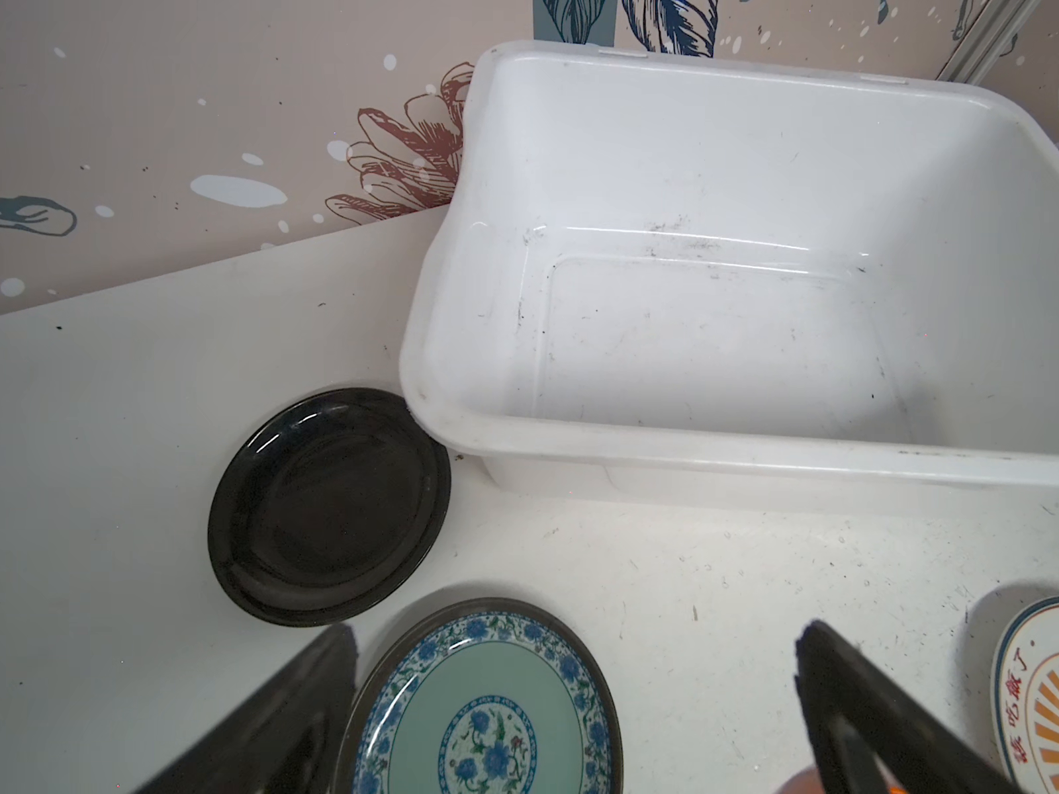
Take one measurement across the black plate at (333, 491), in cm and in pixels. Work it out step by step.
Actual span: about 14.3 cm
Edges: (258, 430), (394, 589)
Span in the image = sqrt((394 - 258)^2 + (589 - 430)^2) = 209 px
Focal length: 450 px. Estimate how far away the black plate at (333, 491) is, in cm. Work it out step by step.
Depth = focal length * actual span / span in the image = 450 * 14.3 / 209 = 30.8 cm
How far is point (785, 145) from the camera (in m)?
0.386
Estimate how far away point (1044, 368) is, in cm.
30.6
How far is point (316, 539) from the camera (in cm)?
29.4
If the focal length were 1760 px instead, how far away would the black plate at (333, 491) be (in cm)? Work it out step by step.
Depth = focal length * actual span / span in the image = 1760 * 14.3 / 209 = 120.4 cm
